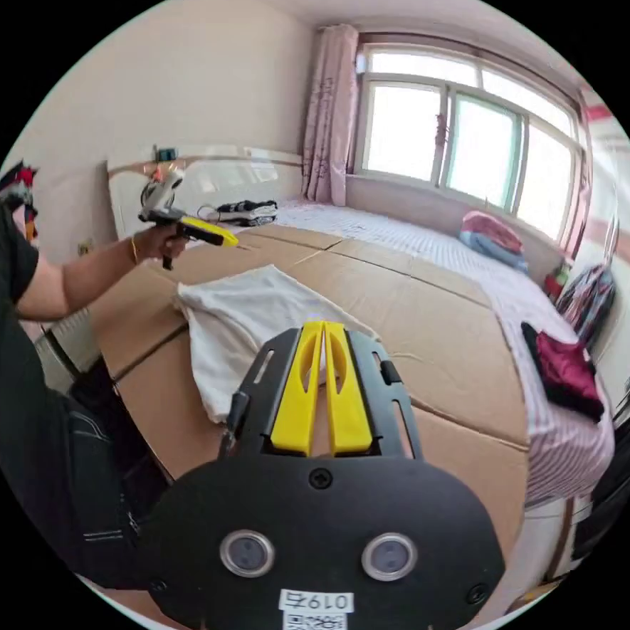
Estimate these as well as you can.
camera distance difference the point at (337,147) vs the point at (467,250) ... 0.79 meters.
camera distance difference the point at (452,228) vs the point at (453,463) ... 2.20 meters.
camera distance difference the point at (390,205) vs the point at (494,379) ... 2.39 meters.
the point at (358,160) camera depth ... 2.95 meters.
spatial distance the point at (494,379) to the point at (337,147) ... 3.53 meters.
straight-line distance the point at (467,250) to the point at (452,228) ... 1.02 meters.
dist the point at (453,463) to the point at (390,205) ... 3.35 meters.
